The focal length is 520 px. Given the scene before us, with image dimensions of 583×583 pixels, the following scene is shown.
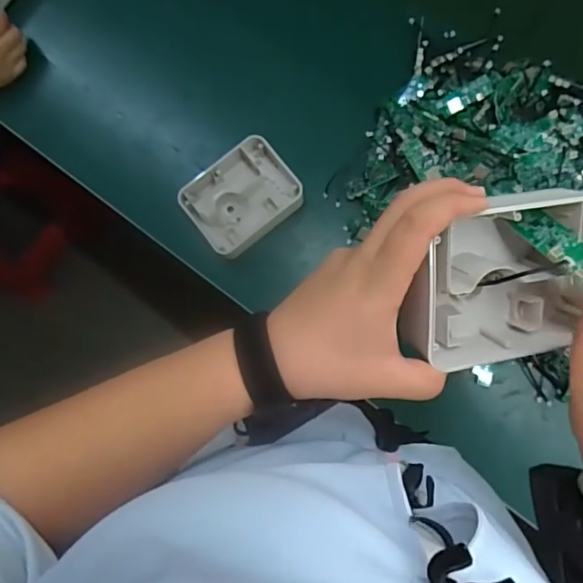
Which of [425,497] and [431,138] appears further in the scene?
[431,138]

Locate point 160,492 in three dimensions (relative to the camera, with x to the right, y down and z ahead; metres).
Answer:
(-0.062, 0.094, 0.245)

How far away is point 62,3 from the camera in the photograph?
2.306 ft

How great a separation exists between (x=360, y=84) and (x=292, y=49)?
0.334 feet

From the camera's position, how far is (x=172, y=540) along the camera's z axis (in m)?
0.195

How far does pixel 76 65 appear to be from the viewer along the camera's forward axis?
0.688m

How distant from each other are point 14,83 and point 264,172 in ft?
1.153

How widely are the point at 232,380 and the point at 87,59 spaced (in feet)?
1.881

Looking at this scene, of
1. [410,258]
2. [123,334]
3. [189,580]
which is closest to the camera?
[189,580]

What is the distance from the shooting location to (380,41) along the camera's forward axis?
0.706 m

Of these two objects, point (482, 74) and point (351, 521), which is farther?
point (482, 74)

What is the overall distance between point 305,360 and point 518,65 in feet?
1.704

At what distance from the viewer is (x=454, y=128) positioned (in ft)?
1.960

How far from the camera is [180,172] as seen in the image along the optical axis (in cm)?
66.3

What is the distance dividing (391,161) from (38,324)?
0.997m

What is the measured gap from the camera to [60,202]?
1.198m

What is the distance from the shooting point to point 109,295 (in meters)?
1.333

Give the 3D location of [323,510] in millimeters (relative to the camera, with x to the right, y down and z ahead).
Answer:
(14, 98, 234)

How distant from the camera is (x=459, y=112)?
1.951 ft

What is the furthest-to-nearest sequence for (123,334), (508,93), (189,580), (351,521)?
(123,334) → (508,93) → (351,521) → (189,580)

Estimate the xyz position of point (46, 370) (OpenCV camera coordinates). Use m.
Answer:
(-0.594, 0.193, 1.267)

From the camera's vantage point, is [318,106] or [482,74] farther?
[318,106]

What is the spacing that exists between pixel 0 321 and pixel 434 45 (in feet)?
3.570
